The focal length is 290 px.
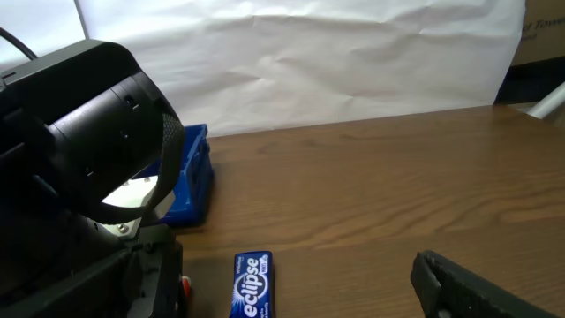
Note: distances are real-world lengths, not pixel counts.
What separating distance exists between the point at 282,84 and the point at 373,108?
20.5 centimetres

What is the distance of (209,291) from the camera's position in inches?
11.41

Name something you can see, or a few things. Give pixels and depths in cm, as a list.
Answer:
- cardboard box (546, 35): 61.6 cm
- white sheet (308, 61): 55.6 cm

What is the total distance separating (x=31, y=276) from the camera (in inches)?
5.30

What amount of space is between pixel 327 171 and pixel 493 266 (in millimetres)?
242

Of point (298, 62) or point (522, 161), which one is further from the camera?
point (298, 62)

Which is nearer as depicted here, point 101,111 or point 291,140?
point 101,111

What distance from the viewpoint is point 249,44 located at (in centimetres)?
53.2

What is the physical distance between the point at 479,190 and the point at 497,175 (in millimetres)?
54

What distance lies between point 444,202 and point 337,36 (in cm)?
34.7

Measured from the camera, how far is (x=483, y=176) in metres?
0.41

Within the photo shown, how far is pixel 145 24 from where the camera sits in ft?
1.65

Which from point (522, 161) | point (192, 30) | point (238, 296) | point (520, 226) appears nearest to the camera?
point (238, 296)

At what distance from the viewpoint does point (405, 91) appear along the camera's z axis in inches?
23.75

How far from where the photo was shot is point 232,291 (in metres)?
0.29

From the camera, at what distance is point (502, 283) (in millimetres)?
267

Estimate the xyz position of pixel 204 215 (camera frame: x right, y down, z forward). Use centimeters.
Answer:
(-10.4, 7.4, 39.3)

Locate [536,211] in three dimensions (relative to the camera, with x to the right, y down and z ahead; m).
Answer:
(0.305, 0.059, 0.343)
